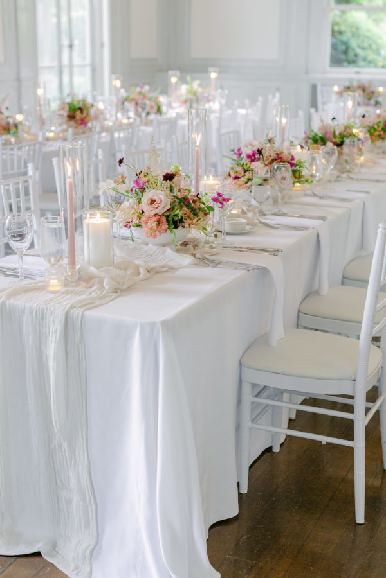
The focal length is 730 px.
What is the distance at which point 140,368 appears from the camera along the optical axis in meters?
1.96

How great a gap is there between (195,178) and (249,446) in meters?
1.01

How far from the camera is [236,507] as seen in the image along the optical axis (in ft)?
8.10

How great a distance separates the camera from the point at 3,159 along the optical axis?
5.44 meters

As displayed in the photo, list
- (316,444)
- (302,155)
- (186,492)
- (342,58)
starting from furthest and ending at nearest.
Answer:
(342,58) → (302,155) → (316,444) → (186,492)

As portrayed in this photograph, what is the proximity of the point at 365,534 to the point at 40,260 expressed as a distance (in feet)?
4.73

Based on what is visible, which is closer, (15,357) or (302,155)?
(15,357)

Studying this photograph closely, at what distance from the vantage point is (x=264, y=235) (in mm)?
2959

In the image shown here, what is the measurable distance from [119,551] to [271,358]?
0.79 metres

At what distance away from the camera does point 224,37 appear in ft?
37.0

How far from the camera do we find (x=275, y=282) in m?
2.52

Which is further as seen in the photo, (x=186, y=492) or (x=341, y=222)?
(x=341, y=222)

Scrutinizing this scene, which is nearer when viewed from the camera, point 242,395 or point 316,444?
point 242,395

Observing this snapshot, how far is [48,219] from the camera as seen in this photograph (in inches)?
90.0

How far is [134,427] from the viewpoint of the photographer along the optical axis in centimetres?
202

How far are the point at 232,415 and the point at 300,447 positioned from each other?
72 centimetres

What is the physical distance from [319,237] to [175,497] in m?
1.50

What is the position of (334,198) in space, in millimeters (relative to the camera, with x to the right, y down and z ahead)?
(736, -472, 3803)

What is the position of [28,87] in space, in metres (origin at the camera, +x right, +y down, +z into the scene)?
(-1.89, -2.33, 8.43)

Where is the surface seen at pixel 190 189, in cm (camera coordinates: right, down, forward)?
(-1, -34, 252)

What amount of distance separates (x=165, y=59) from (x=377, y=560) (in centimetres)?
1040

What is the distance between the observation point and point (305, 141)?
4.40 m

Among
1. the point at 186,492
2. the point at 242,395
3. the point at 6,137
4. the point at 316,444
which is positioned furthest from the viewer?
the point at 6,137
